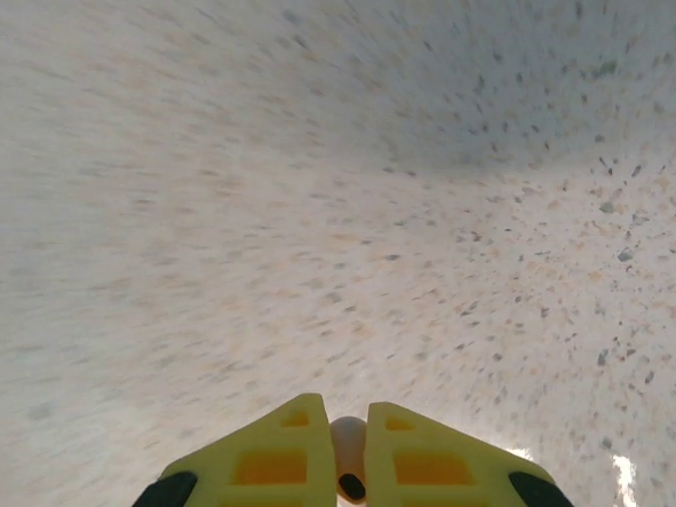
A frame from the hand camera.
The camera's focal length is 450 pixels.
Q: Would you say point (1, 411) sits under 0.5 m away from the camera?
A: yes
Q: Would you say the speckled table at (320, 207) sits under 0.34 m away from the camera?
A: yes
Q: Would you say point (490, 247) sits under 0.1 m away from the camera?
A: no
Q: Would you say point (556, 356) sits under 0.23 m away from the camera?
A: yes
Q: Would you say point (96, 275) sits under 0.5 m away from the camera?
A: yes
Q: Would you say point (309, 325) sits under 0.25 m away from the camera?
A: yes
